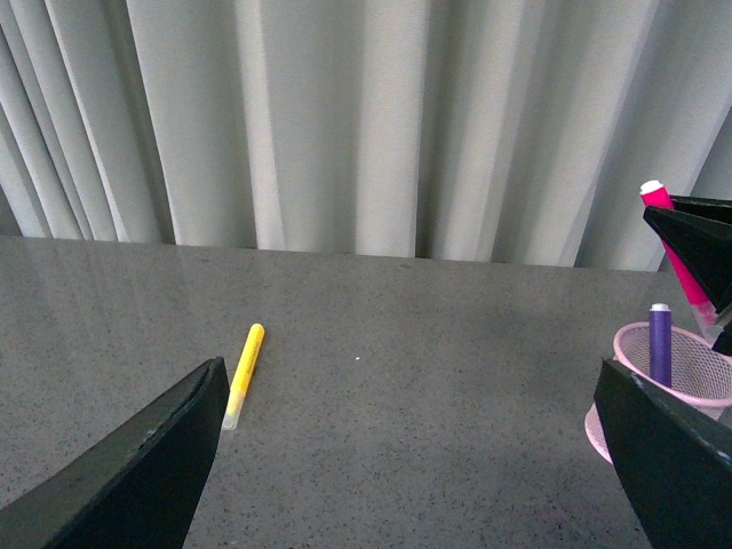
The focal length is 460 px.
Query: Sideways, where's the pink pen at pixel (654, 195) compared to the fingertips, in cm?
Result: 17.2 centimeters to the right.
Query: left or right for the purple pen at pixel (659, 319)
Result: Right.
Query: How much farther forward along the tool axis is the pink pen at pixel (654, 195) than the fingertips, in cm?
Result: Approximately 19.5 centimeters.
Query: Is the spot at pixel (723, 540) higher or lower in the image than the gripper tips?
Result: Lower.
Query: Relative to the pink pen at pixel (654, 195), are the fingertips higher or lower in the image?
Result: Lower.
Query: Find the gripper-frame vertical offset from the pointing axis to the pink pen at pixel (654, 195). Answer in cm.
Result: 2.6 centimeters down.
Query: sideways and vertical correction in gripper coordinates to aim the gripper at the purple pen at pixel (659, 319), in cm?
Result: 23.0 centimeters to the right and 14.2 centimeters down.
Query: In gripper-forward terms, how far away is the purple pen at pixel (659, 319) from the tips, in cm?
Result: Approximately 22.5 centimeters.
